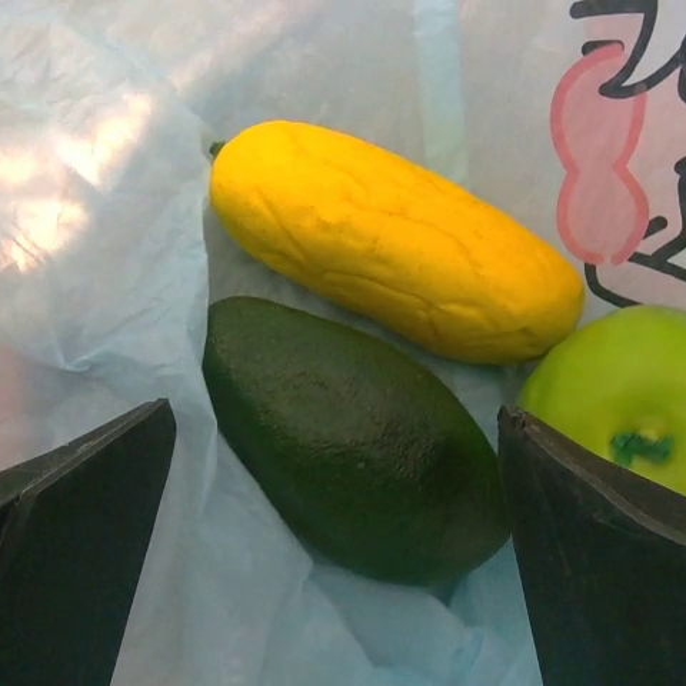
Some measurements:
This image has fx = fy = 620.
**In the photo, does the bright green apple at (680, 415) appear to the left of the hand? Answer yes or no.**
No.

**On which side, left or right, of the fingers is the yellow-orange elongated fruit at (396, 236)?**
Right.

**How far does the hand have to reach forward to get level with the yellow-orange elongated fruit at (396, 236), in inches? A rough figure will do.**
2 in.

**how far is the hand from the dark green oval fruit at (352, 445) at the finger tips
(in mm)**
9 mm.

